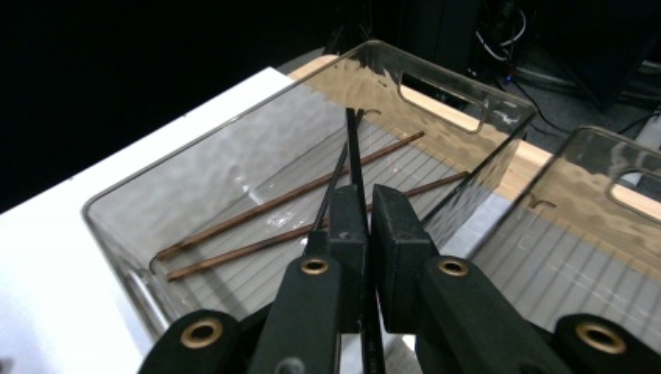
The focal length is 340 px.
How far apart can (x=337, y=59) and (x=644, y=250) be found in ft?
0.859

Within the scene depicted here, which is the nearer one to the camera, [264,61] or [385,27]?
[264,61]

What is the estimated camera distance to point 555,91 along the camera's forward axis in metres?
1.373

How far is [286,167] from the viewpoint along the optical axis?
31.1 centimetres

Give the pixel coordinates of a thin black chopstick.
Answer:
(354, 165)

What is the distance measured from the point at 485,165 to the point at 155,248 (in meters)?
0.237

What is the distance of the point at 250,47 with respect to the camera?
1.027 metres

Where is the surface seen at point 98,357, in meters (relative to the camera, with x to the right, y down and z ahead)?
(-0.151, 0.112, 0.220)

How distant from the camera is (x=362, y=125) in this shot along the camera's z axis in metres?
0.339

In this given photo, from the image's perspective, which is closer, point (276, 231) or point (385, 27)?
point (276, 231)

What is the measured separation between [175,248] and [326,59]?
31.3 centimetres

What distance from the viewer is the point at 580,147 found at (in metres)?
0.221

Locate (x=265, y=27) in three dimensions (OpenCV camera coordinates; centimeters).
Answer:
(-19.9, -49.1, 103.8)

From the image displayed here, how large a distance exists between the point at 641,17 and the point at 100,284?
1.435 meters

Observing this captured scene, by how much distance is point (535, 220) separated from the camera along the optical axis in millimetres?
255

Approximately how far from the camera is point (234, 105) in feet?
1.253

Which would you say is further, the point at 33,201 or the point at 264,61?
the point at 264,61

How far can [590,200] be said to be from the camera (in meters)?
0.238
